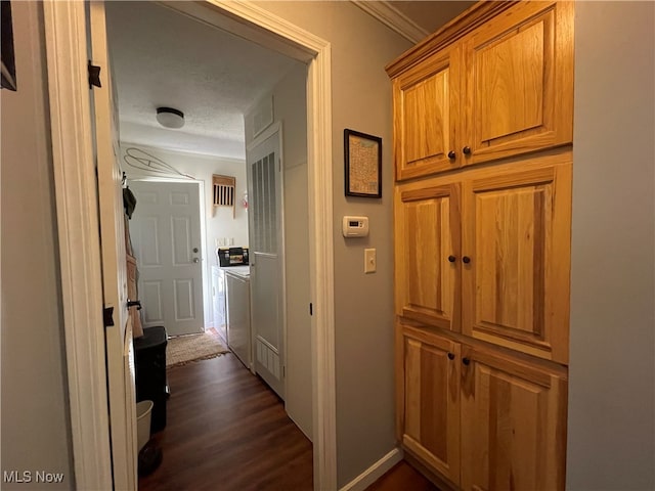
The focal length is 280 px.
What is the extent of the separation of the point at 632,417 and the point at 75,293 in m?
1.58

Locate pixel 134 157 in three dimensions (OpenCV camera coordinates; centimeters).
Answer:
(-238, -109, 345)

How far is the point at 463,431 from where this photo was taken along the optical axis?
1246mm

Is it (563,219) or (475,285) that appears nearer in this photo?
(563,219)

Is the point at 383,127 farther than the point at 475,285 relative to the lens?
Yes

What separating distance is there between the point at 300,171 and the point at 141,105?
1.72 metres

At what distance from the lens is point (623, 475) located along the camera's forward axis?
81 cm

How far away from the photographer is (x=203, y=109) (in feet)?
8.24

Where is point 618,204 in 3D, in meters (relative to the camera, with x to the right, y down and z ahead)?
(0.82, -0.12, 0.79)

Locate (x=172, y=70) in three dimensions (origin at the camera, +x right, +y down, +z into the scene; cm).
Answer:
(-103, -117, 187)

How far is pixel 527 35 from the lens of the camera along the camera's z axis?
0.97 metres

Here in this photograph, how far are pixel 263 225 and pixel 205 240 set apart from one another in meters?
2.06

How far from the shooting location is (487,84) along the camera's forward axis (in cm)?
109

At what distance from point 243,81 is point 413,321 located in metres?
1.98

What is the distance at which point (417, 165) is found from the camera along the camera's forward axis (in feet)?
4.52

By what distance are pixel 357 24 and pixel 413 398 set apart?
190 cm

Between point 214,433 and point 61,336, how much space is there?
152 centimetres

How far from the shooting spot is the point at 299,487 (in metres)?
1.50

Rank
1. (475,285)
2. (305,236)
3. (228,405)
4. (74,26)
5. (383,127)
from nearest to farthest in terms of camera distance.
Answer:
(74,26)
(475,285)
(383,127)
(305,236)
(228,405)

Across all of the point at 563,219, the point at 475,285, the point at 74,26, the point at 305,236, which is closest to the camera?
the point at 74,26

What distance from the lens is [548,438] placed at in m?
0.99

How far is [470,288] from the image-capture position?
1197 millimetres

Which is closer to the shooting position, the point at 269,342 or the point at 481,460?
the point at 481,460
